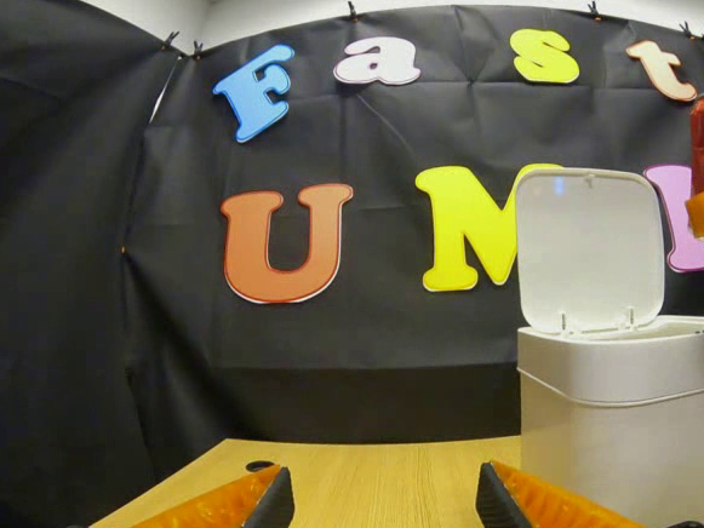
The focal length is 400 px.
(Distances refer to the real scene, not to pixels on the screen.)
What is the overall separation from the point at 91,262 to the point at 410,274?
2.319 feet

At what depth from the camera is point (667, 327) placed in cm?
31.0

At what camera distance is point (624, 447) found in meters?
0.187

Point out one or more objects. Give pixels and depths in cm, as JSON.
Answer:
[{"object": "white garbage bin", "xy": [645, 423], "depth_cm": 18.3}]

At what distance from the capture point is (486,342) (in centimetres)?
70.2

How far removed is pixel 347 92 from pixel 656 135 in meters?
0.784

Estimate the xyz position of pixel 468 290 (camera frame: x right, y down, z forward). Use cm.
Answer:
(22.9, 5.6, 73.9)

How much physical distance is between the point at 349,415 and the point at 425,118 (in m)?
0.753

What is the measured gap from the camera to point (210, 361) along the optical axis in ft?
2.602

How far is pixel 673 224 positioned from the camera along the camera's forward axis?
0.614 meters

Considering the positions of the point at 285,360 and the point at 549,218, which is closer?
the point at 549,218

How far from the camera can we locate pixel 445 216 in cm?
77.0

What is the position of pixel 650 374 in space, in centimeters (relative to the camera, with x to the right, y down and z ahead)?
(18.7, 7.4, 18.1)

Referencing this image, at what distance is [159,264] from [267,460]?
54.2 cm

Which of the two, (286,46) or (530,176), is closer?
(530,176)

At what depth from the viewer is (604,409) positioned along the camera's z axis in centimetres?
19.4

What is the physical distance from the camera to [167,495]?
1.444ft

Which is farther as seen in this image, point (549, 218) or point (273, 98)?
point (273, 98)
